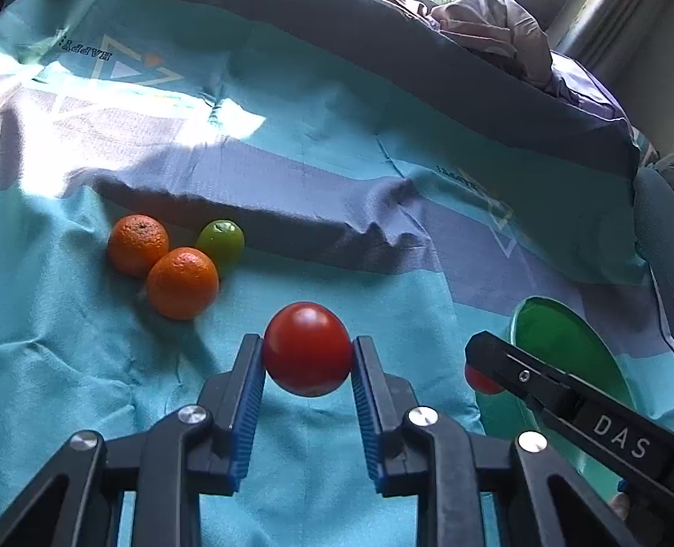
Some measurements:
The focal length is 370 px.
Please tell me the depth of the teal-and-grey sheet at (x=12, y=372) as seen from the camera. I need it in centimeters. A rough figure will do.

It's roughly 12 cm from the lens.

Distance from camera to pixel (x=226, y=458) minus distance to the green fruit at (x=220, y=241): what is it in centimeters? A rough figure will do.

Close to -17 cm.

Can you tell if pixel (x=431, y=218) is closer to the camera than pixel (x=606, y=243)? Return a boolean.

true

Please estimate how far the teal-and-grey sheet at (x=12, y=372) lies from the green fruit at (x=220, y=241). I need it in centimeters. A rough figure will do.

I'd say 16 cm.

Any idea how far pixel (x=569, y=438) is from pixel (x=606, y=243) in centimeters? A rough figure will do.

Roughly 73 cm.

